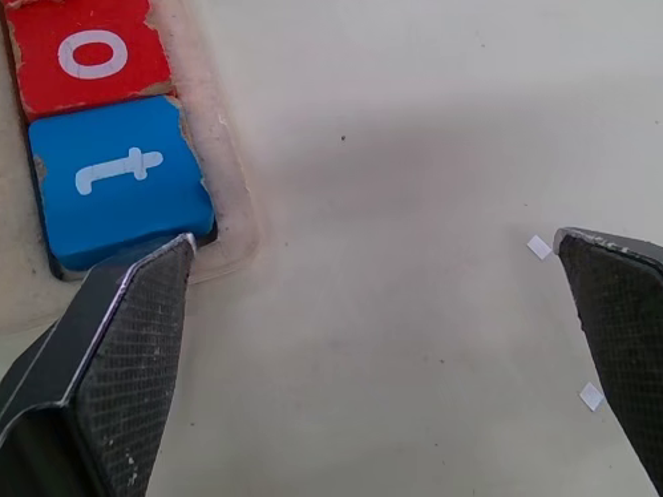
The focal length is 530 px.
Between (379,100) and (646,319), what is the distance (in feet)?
0.26

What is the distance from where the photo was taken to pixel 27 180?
10.1cm

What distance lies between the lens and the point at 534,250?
0.409 feet

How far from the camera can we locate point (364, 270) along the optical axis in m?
0.12

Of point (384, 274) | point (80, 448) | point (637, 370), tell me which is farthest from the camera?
point (384, 274)

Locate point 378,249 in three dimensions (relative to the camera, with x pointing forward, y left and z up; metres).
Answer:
(0.117, -0.010, 0.000)

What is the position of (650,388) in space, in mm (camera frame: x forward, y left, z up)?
(78, -46, -20)

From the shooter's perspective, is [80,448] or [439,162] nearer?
[80,448]

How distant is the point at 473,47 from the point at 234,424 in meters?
0.12

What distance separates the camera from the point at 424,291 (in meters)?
0.12

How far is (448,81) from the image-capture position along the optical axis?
0.14 meters

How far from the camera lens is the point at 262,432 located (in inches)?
3.82

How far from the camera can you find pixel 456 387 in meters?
0.11

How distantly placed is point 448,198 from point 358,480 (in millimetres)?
65

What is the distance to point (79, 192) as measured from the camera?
0.10 metres

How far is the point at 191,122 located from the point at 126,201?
0.03 m

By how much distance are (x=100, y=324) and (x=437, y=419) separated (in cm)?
6.9

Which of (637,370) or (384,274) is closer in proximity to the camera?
(637,370)

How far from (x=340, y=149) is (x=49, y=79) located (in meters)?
0.07

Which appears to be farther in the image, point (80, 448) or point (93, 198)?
point (93, 198)

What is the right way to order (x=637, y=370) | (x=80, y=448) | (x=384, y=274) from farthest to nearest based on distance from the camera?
1. (x=384, y=274)
2. (x=637, y=370)
3. (x=80, y=448)

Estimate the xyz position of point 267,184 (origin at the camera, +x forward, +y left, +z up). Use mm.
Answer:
(117, 15, 15)

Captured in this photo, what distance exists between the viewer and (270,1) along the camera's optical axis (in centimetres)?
13.8
